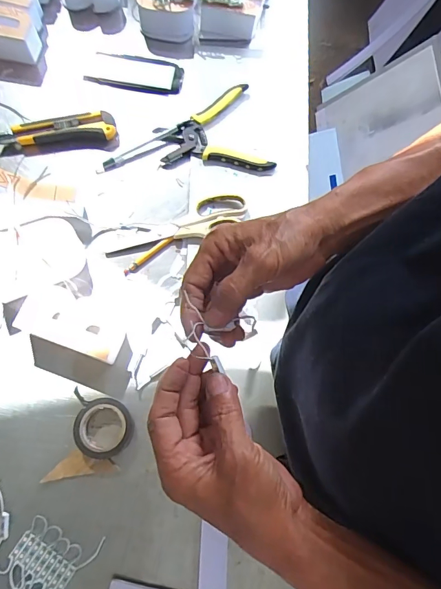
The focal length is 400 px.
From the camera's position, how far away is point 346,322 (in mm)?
297

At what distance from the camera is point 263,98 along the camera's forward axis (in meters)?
0.591

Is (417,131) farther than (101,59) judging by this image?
Yes

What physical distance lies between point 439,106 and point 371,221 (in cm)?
113.0

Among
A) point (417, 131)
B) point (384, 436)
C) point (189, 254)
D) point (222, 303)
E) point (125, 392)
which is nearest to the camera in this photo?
point (384, 436)

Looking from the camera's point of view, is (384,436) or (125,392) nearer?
(384,436)

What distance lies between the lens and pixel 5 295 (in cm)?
48.1

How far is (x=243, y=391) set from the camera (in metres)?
0.472

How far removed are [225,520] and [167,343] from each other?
23.9 cm

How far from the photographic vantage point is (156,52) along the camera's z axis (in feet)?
1.954

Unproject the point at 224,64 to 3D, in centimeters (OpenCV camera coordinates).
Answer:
(0.6, -35.8, 60.9)

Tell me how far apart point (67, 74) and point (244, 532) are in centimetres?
62.0

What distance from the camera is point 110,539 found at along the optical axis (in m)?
0.417

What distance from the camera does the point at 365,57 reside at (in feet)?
4.950

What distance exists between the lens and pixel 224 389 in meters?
0.300

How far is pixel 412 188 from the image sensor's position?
333 millimetres

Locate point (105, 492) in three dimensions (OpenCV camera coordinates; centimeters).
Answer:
(-12.2, 20.8, 42.8)

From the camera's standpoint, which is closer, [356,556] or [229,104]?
[356,556]

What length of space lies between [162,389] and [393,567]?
194 mm

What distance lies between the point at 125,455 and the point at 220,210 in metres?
0.316

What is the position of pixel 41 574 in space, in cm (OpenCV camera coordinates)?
(-17.7, 27.4, 40.2)

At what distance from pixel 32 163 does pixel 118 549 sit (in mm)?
483

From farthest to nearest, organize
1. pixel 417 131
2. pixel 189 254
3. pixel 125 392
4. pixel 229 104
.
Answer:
pixel 417 131
pixel 229 104
pixel 189 254
pixel 125 392
